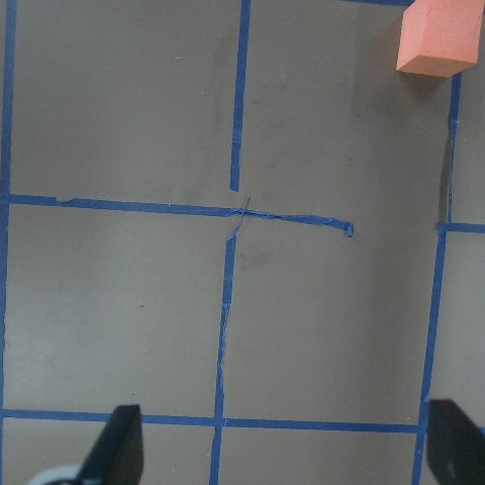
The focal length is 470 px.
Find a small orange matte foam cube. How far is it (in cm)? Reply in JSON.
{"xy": [441, 29], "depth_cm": 45.3}
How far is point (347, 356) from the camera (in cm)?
53.3
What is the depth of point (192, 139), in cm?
50.5
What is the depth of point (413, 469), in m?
0.548
